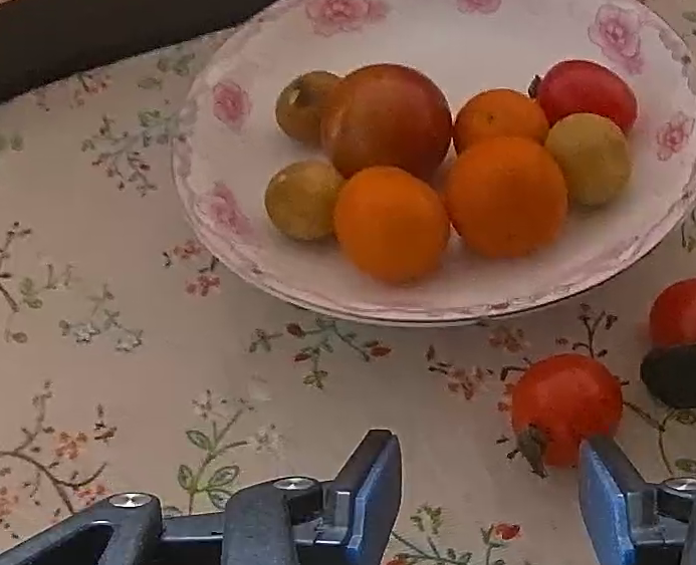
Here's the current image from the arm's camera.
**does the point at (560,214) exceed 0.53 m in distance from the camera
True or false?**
False.

